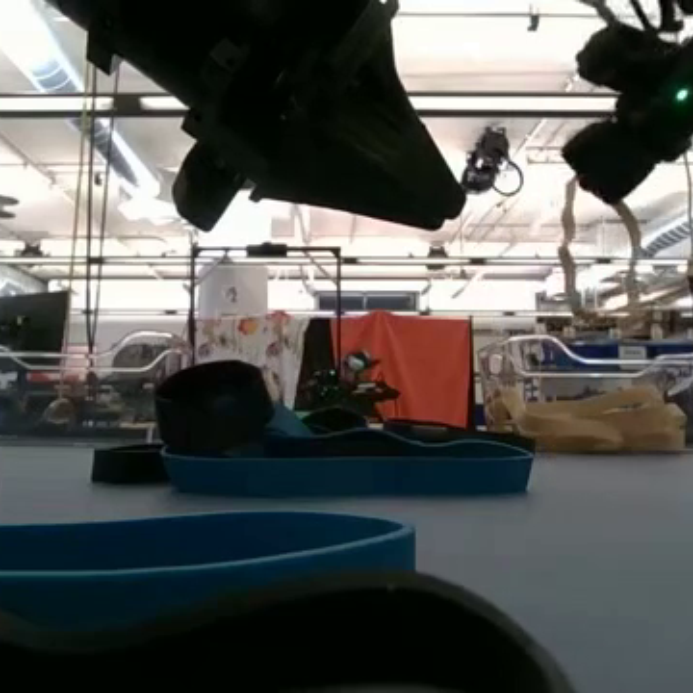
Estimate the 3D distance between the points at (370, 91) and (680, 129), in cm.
37.6
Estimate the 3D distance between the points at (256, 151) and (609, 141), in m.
0.347
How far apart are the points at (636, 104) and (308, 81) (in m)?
0.397
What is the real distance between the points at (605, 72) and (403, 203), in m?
0.333
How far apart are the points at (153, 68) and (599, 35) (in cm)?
42.7
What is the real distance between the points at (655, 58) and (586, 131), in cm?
7.6
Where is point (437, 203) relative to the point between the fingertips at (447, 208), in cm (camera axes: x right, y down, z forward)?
-0.7, 0.1, -1.4
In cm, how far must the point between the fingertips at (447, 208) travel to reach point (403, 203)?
1.8
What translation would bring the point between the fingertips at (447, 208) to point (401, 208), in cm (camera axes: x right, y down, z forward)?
-1.9, 0.0, -0.2
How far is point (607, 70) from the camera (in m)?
0.479
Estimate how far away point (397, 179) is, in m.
0.228
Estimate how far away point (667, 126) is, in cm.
48.4
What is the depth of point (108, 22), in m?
0.209
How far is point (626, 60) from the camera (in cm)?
48.2
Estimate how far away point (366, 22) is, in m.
0.204
